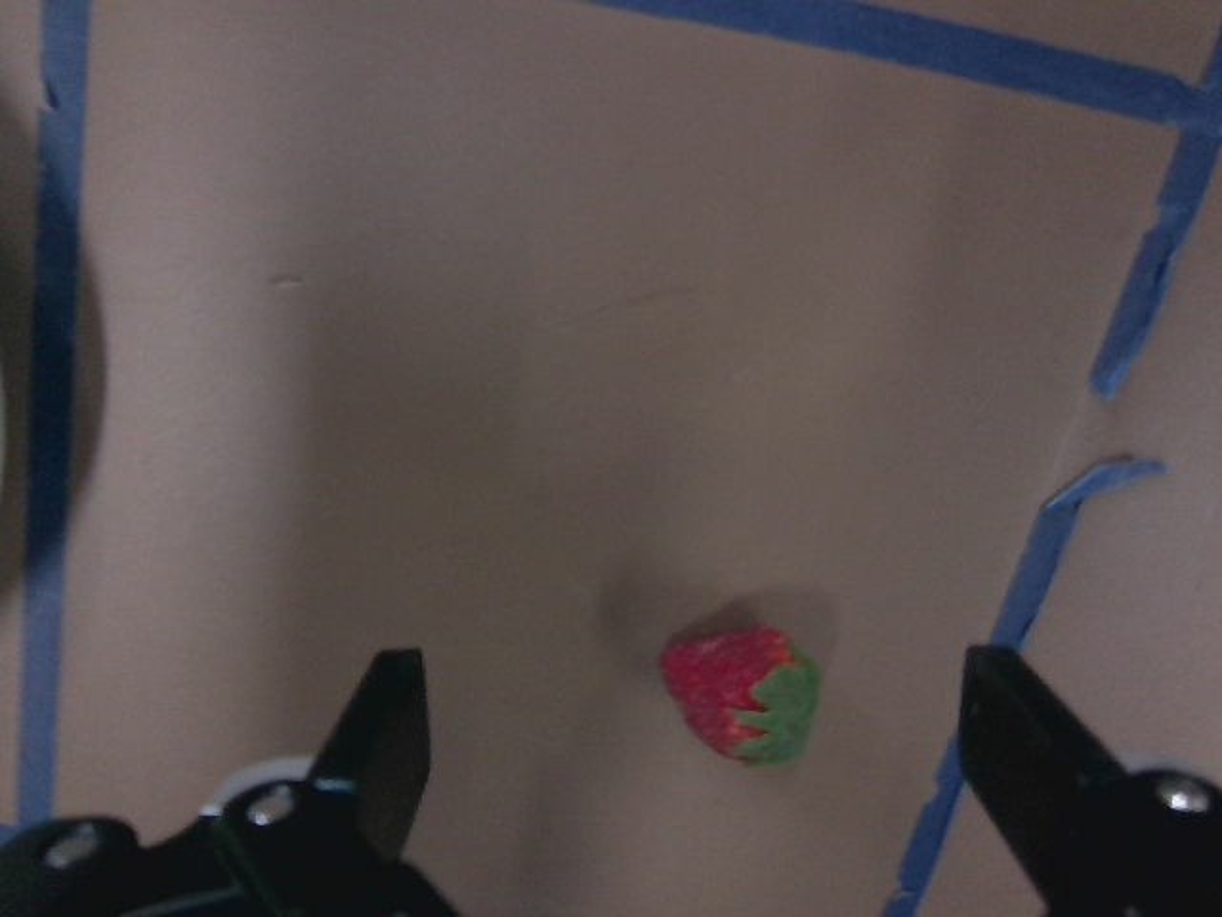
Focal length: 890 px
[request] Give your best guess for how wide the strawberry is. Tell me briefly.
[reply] Roughly 0.032 m.
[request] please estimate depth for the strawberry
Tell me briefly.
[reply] 0.197 m from the camera.
